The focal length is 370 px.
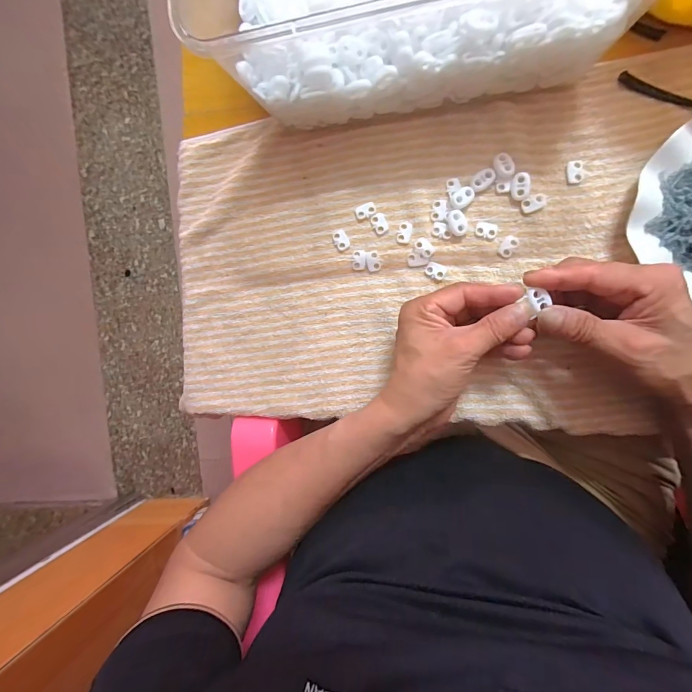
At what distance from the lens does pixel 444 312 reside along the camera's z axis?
286mm

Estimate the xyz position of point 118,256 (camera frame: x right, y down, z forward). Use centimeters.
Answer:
(-58.4, -23.1, 95.7)

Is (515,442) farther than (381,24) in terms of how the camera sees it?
Yes

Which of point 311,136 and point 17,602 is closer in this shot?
point 311,136

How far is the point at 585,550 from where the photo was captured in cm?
27.4

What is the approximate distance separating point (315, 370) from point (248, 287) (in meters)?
0.105

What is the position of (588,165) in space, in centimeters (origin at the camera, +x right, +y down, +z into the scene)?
(20.3, -15.1, 31.2)

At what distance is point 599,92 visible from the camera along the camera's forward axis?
310 millimetres

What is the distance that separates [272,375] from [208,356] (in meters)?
0.069

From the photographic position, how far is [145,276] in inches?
37.03

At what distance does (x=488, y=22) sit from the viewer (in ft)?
0.807

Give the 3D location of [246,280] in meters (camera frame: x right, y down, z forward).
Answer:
(-0.098, -0.065, 0.367)

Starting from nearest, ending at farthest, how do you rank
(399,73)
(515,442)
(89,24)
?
(399,73), (515,442), (89,24)

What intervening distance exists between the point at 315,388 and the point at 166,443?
74.3 centimetres

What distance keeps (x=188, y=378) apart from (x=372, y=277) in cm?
21.2

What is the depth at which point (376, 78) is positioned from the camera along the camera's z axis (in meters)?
0.275

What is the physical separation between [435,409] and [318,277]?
16.8cm

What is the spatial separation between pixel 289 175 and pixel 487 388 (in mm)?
274

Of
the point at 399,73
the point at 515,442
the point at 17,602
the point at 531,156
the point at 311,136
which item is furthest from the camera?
the point at 17,602

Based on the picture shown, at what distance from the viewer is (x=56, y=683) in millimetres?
474

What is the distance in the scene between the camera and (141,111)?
0.949 metres

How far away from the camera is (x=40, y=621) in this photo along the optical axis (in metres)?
0.504

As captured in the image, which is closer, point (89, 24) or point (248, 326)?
point (248, 326)
